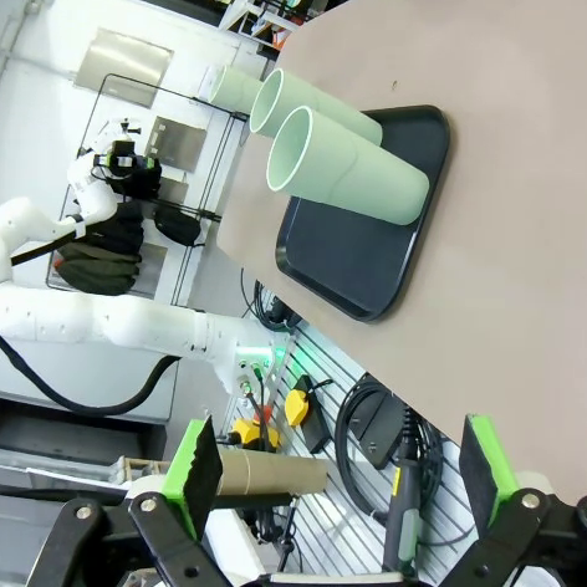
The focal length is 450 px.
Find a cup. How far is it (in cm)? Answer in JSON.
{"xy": [321, 163], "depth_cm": 39.1}
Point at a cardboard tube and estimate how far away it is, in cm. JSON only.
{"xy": [253, 471], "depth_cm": 69.0}
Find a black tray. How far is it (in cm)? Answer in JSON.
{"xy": [348, 256], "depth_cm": 58.1}
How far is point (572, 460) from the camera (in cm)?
27.9
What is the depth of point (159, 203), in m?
3.887
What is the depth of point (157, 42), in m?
3.552
